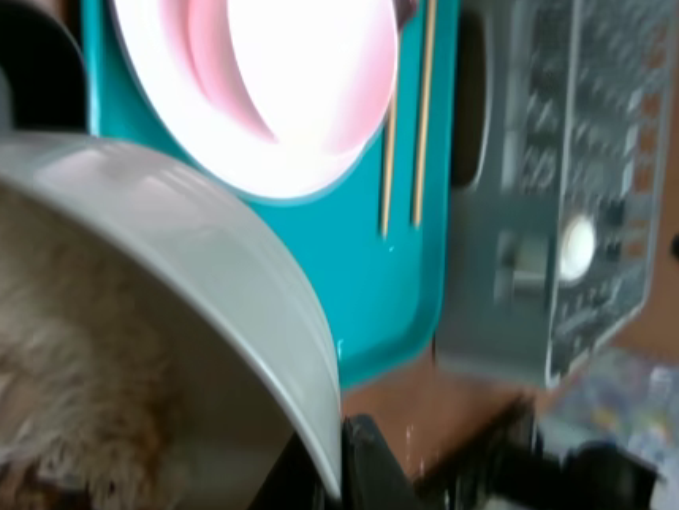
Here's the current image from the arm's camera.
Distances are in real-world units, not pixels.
What's the spatial distance between point (440, 170) and point (336, 213)? -> About 12.8 centimetres.
What's the spatial distance between point (616, 319) and point (472, 251)? -> About 34.2 centimetres.
What's the spatial distance between point (198, 64) and point (380, 216)? -> About 19.1 centimetres.
Point (616, 319) is how far from the camera? -> Close to 67.4 centimetres.
What distance separates point (472, 251) from the camera? -> Maybe 45.4 centimetres.
Is point (440, 170) at less than 20 centimetres from the camera? (Y/N) -> N.
